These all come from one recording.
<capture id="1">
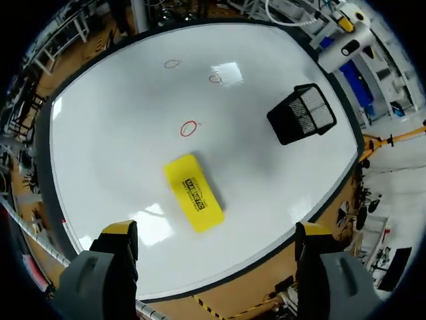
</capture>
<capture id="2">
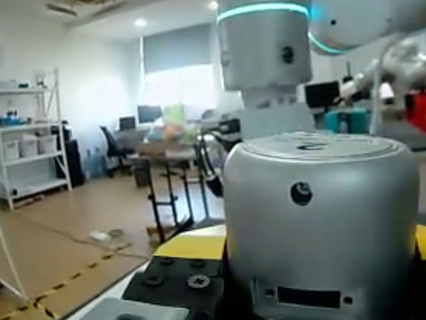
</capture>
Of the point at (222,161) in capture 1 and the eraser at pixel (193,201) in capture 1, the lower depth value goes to the eraser at pixel (193,201) in capture 1.
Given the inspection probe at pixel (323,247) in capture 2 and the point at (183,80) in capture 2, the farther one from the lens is the point at (183,80) in capture 2.
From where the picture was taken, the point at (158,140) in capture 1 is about 212 mm away.
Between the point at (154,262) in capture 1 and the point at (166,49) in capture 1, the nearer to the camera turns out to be the point at (154,262) in capture 1.
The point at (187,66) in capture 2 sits 5340 mm from the camera.
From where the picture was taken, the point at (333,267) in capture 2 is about 70 mm away.
